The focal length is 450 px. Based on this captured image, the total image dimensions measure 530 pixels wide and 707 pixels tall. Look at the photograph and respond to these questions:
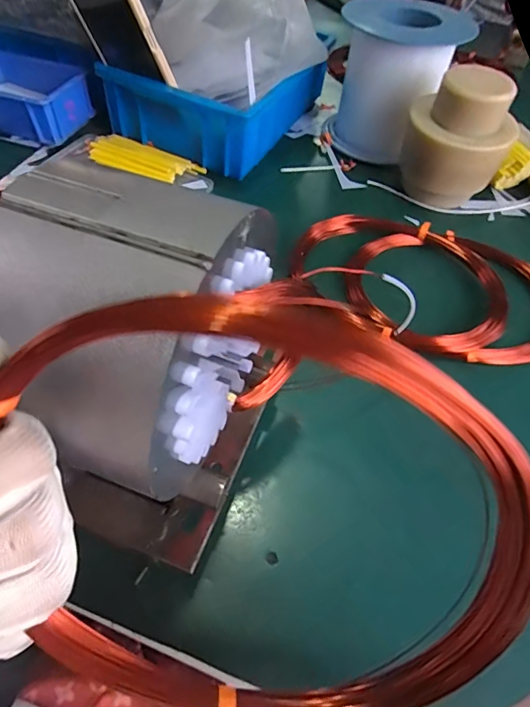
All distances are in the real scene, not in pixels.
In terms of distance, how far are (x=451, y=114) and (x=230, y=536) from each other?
45.6 cm

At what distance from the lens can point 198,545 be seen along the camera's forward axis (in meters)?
0.28

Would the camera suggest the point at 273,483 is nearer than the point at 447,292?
Yes

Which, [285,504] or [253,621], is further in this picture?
[285,504]

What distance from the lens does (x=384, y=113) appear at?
0.54 meters

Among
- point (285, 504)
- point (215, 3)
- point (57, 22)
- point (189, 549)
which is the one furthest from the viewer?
point (57, 22)

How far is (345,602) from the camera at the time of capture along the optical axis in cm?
29.2

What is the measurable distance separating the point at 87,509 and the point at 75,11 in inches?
20.64

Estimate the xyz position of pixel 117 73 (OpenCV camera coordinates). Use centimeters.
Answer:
(-16.5, -31.2, 49.7)

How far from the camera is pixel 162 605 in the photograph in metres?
0.28

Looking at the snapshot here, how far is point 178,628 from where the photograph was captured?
0.910 ft

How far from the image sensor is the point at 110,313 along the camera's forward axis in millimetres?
140

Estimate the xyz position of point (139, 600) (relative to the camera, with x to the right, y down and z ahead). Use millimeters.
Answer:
(-78, 153, 283)

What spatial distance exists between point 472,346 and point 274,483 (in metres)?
0.21

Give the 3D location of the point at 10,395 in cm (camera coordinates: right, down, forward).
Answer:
(-8.2, 1.4, 14.6)

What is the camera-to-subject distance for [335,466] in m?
0.34

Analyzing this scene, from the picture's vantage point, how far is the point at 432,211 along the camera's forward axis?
1.760ft

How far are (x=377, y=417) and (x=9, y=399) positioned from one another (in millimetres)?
262

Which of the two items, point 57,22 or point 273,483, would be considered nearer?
point 273,483

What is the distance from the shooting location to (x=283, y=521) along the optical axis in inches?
12.71

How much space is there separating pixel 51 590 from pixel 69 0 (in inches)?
22.65

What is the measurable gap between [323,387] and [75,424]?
0.684 feet

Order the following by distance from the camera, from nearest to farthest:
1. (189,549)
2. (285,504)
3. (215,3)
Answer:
(189,549) < (285,504) < (215,3)
